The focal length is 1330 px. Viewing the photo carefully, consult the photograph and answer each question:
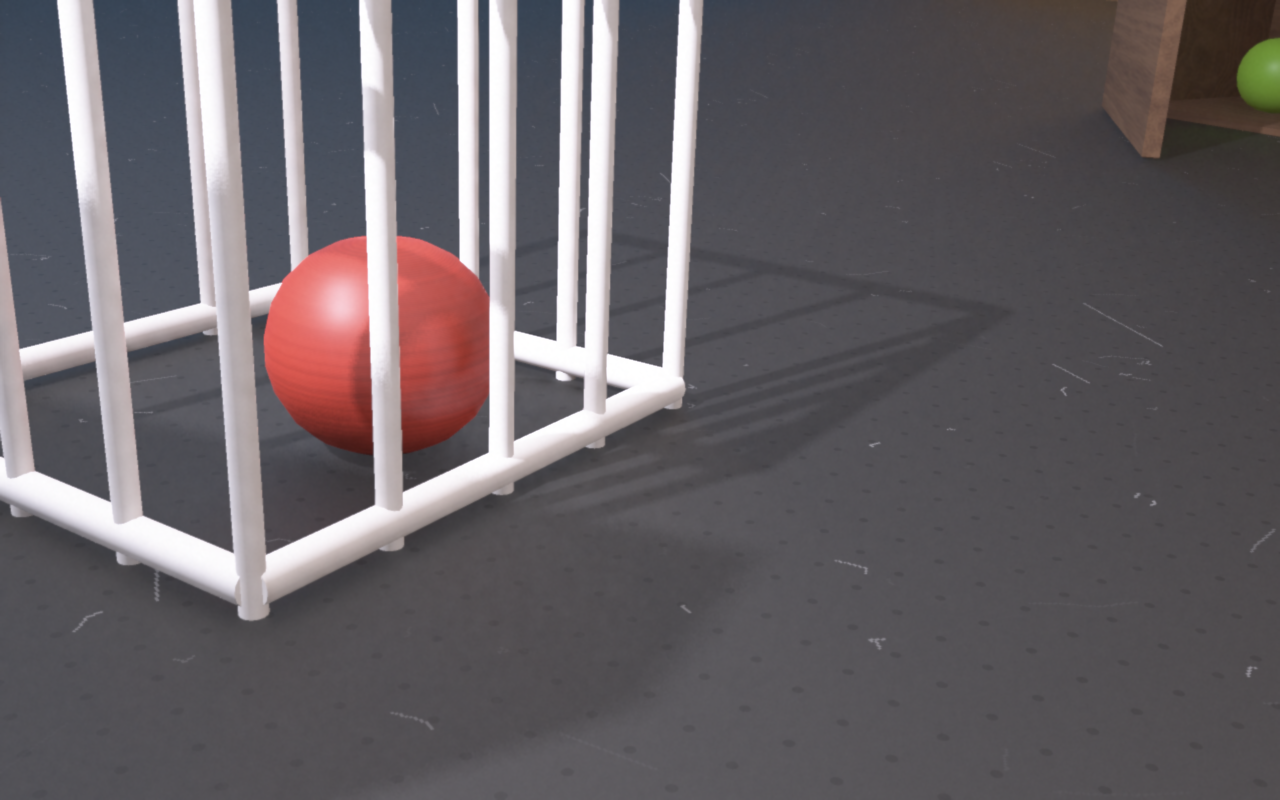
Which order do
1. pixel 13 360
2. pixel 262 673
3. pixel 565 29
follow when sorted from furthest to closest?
pixel 565 29 > pixel 13 360 > pixel 262 673

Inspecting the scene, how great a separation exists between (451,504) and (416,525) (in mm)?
15

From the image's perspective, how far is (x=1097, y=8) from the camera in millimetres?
3254

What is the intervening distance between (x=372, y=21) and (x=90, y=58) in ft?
0.22

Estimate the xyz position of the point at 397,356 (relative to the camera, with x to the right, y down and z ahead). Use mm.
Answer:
(-66, -12, 364)

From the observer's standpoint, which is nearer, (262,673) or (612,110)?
(262,673)

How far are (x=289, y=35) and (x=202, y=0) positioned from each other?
0.933 ft

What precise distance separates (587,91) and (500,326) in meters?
1.01

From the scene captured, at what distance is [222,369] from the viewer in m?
0.32

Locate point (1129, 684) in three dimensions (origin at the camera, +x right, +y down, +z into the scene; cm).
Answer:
(12.1, 7.0, 32.9)

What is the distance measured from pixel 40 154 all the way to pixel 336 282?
0.62 meters

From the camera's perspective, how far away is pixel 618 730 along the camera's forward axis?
0.30 metres

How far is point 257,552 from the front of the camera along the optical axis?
0.34 metres

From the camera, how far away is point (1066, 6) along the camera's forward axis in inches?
129.35

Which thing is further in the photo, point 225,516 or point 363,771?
point 225,516

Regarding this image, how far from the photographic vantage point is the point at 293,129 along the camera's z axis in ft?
1.89

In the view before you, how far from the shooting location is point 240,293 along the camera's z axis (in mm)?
314

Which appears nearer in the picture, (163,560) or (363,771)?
(363,771)

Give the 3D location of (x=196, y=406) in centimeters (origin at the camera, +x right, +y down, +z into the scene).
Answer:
(-16.1, 0.2, 48.4)

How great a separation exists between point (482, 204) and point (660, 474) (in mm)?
429

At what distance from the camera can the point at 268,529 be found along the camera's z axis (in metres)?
0.39

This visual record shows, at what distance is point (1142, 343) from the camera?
1.983 feet

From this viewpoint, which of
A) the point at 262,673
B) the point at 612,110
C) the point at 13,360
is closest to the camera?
the point at 262,673
